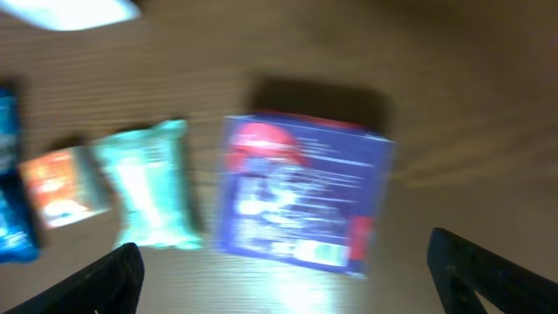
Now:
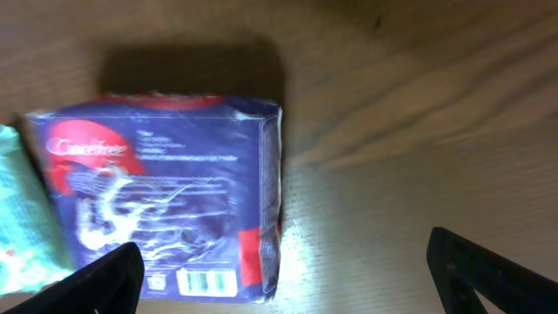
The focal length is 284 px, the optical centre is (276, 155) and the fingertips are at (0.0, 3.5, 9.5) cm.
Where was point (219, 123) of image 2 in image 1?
[365, 141]
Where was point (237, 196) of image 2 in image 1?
[366, 192]
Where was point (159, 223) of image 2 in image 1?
[310, 201]
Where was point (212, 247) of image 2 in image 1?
[341, 225]
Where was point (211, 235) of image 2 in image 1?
[342, 216]
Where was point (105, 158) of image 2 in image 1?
[278, 151]
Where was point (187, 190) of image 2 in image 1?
[334, 182]
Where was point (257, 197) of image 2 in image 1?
[377, 195]
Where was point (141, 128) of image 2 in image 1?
[311, 136]
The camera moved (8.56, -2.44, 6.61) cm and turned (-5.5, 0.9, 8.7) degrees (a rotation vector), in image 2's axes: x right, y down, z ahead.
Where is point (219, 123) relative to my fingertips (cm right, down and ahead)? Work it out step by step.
In image 1: (365, 141)
Lens distortion: small
Without the rotation = (365, 141) rotated by (5.5, -0.9, -8.7) degrees = (356, 101)
Disparity in x = 356 - 219 = 137 px
Pixels from centre = 356 - 276 = 80 px
Depth = (focal length × move right - pixels from centre × move ahead) / disparity = (284 × 8.56 - 80 × 6.61) / 137 = (2431.04 - 528.8) / 137 = 1902.24 / 137 = 13.9 cm
Right of the camera = (x - centre x) × depth / focal length = (219 - 276) × 13.9 / 284 = -2.8 cm
Down from the camera = (y - centre y) × depth / focal length = (123 - 155) × 13.9 / 284 = -1.6 cm
From the fingertips = (right, down, depth) - fingertips = (-2.8, -1.6, 13.9) - (0.0, 3.5, 9.5) = (-2.8, -5.1, 4.4) cm
Would closing now pinch that exact spot? no
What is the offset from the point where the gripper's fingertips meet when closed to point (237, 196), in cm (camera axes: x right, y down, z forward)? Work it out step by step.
In image 1: (366, 192)
Lens distortion: small
Without the rotation = (366, 192) rotated by (5.5, -0.9, -8.7) degrees = (363, 151)
Disparity in x = 363 - 237 = 126 px
Pixels from centre = 363 - 276 = 87 px
Depth = (focal length × move right - pixels from centre × move ahead) / disparity = (284 × 8.56 - 87 × 6.61) / 126 = (2431.04 - 575.07) / 126 = 1855.97 / 126 = 14.7 cm
Right of the camera = (x - centre x) × depth / focal length = (237 - 276) × 14.7 / 284 = -2.0 cm
Down from the camera = (y - centre y) × depth / focal length = (196 - 155) × 14.7 / 284 = 2.1 cm
From the fingertips = (right, down, depth) - fingertips = (-2.0, 2.1, 14.7) - (0.0, 3.5, 9.5) = (-2.0, -1.4, 5.2) cm
Would closing now pinch that exact spot? no
